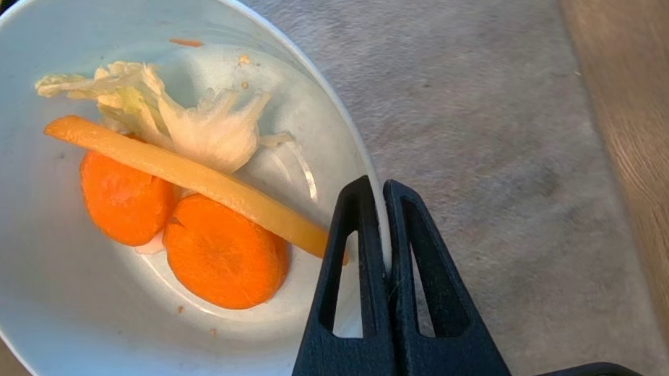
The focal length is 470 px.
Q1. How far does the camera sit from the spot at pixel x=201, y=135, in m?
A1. Roughly 0.143 m.

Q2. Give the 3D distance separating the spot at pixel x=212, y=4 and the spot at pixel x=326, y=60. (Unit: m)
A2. Roughly 0.704 m.

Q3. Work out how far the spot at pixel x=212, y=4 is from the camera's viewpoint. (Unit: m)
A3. Roughly 0.115 m.

